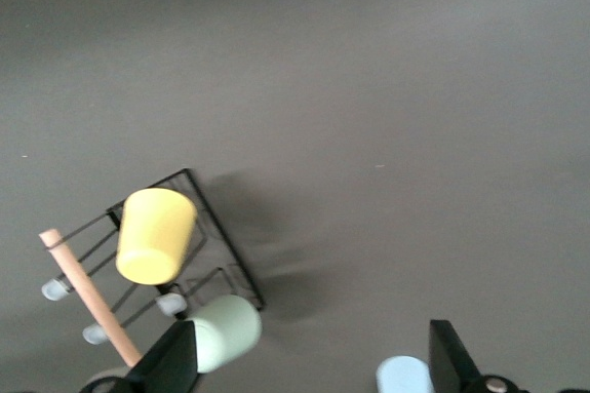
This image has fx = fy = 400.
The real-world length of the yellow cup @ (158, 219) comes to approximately 10 centimeters.
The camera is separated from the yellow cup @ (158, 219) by 42 centimeters.
